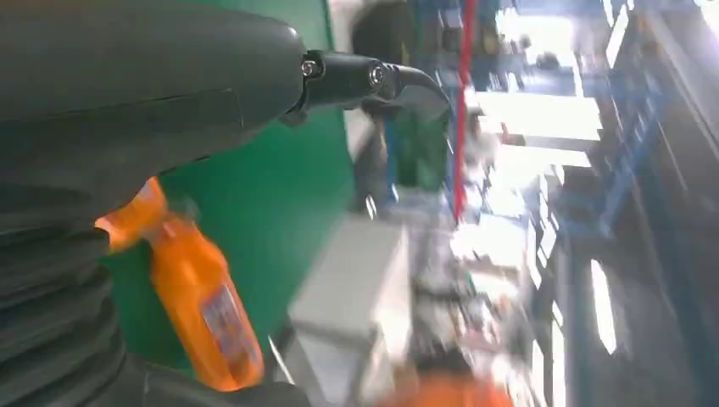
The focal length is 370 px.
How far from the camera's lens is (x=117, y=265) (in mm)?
344

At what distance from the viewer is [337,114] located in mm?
807
